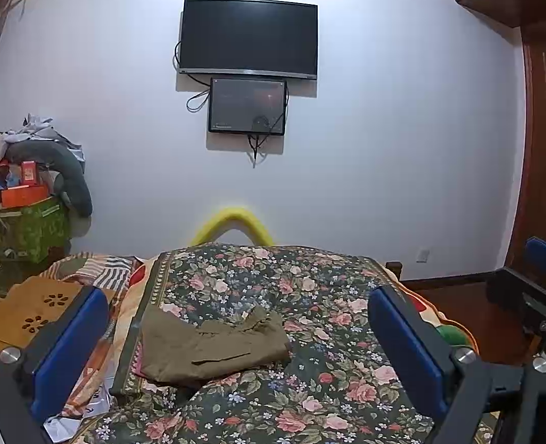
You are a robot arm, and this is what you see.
Identify the one closer to the camera: the floral bedspread near (262, 443) or the surface at (488, 318). The floral bedspread near (262, 443)
Judge whether the surface at (375, 29) lies more than 0.82 m away from the camera. Yes
The surface at (231, 217) farther than the surface at (44, 303) by? [m] About 1.02 m
depth from camera for the surface at (268, 103)
[m] About 1.52 m
How much distance separates the camera from the surface at (458, 154)? [m] About 1.82 m
What's the z-distance of the surface at (68, 419) from the camera? [m] About 0.43 m
